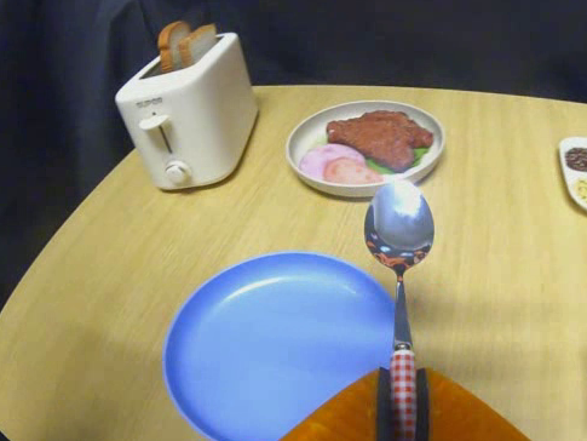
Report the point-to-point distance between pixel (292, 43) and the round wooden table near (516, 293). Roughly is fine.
711 millimetres
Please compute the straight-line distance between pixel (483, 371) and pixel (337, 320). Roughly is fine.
129 millimetres
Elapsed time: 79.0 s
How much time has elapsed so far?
The elapsed time is 79.0 s.
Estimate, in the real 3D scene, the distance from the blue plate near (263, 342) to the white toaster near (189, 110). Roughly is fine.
298 millimetres
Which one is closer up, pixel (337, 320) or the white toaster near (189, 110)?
Pixel (337, 320)
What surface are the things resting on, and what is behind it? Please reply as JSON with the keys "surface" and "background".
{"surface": "light wood tabletop with a curved edge", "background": "dark fabric"}
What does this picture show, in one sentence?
A gripper holds a metal spoon with a checkered handle above a table set with an empty plate, a toaster with bread in it, and a dish of food.
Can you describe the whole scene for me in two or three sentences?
A gripper at the bottom of the view holds a shiny spoon with a red and white checkered handle, next to an empty blue plate. Farther back on the light wood table are a white toaster with slices of bread sticking out and a pale dish holding brown meat-like pieces, with pink and green items beside them. Part of another white dish shows at the right edge, and dark fabric hangs behind the table.
